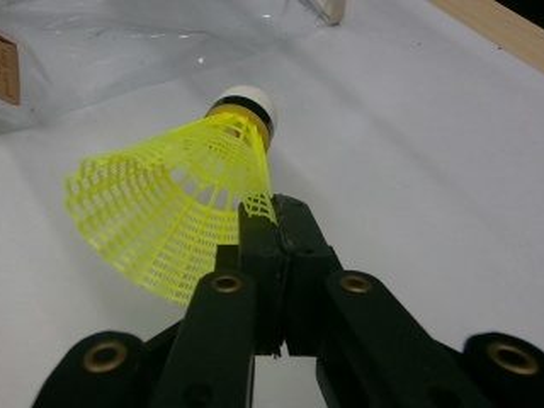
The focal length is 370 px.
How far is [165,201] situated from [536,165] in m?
0.21

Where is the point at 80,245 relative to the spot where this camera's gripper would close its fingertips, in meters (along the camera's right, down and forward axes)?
(-0.083, 0.012, 0.044)

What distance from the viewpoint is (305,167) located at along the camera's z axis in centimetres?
19.6

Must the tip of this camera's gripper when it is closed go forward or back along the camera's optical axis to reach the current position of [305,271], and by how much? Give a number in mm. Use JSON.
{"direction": "back", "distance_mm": 37}

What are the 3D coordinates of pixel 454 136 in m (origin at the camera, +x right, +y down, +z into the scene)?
(0.105, -0.039, 0.223)

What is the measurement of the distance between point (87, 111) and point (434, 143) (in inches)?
7.69

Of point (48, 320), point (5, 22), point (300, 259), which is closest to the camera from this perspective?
point (300, 259)

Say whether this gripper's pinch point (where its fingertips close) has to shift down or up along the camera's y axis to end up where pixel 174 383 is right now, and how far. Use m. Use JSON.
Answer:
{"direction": "down", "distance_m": 0.017}

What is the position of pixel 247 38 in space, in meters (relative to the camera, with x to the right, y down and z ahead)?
(-0.017, -0.111, 0.246)

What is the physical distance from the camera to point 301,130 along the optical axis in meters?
0.21

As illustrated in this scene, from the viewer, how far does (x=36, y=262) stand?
14.9 cm

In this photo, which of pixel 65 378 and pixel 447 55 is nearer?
pixel 65 378

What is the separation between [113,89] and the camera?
20.6 cm

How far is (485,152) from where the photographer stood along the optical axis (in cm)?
22.0

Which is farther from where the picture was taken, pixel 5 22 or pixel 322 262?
pixel 5 22

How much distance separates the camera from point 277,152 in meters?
0.20

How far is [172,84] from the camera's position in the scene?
21.5 cm

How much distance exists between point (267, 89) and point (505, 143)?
14.2 centimetres

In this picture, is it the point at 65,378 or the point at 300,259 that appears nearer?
the point at 65,378

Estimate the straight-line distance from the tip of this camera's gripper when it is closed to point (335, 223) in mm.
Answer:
75

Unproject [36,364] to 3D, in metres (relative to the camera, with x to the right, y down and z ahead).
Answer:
(-0.088, 0.061, 0.131)

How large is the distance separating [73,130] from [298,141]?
0.396 feet

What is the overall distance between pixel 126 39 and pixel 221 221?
7.10 inches

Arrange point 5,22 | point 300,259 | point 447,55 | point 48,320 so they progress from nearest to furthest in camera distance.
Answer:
point 300,259
point 48,320
point 5,22
point 447,55

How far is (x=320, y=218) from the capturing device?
18.2 cm

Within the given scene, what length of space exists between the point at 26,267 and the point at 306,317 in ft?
0.43

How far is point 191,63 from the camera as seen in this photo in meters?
0.23
